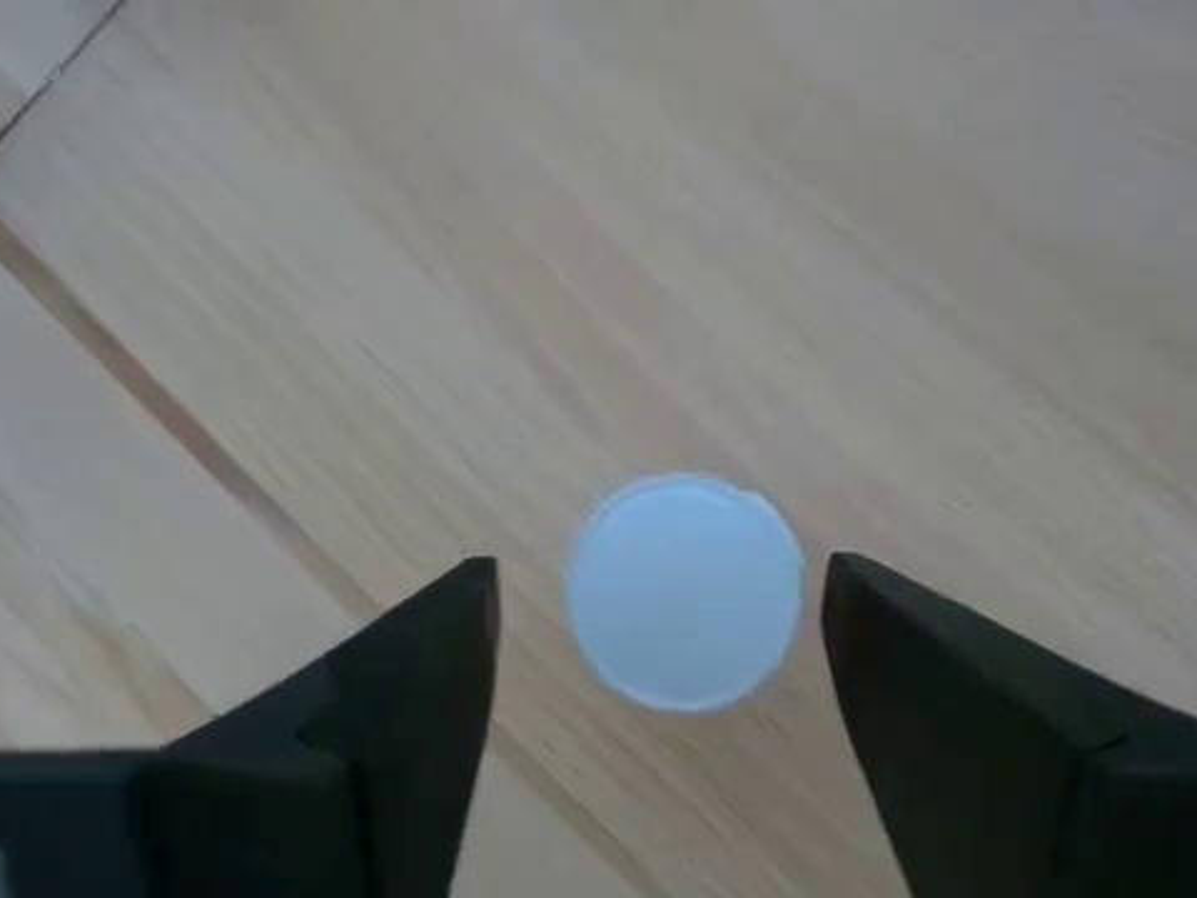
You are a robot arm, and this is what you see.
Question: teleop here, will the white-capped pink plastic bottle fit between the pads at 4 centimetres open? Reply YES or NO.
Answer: YES

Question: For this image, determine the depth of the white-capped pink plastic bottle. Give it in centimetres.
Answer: approximately 9.0 centimetres

